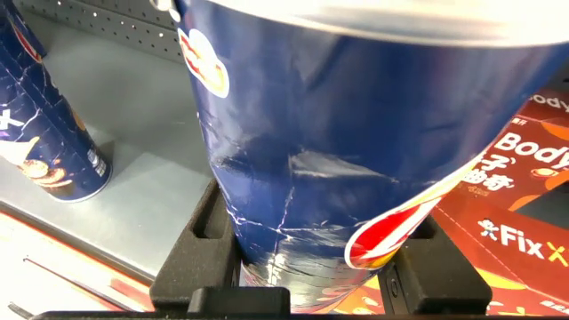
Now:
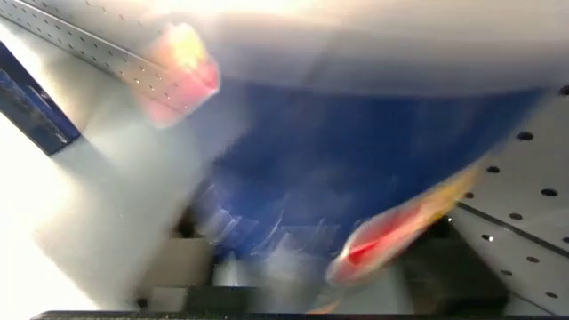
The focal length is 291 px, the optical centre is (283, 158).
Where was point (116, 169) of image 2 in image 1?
[77, 75]
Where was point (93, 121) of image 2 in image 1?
[53, 52]
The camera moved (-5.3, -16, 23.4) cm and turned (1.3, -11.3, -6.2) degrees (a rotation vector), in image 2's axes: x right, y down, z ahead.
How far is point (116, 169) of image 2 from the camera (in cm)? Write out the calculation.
Match in image 1: (77, 75)
Lens distortion: small
Corrected for the turn = (77, 75) rotated by (-1.3, 11.3, 6.2) degrees = (163, 74)
Shift in y = 74 − 169 = -95 px
Pixels from centre = 74 − 158 = -84 px
Depth = (focal length × move down − pixels from centre × move ahead) / shift = (291 × (-16) − (-84) × 23.4) / (-95) = (-4656 − (-1965.6)) / (-95) = -2690.4 / (-95) = 28.3 cm
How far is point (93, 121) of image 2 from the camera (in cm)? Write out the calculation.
Match in image 1: (53, 52)
Lens distortion: small
Corrected for the turn = (53, 52) rotated by (-1.3, 11.3, 6.2) degrees = (146, 53)
Shift in y = 53 − 121 = -68 px
Pixels from centre = 53 − 158 = -105 px
Depth = (focal length × move down − pixels from centre × move ahead) / shift = (291 × (-16) − (-105) × 23.4) / (-68) = (-4656 − (-2457)) / (-68) = -2199 / (-68) = 32.3 cm
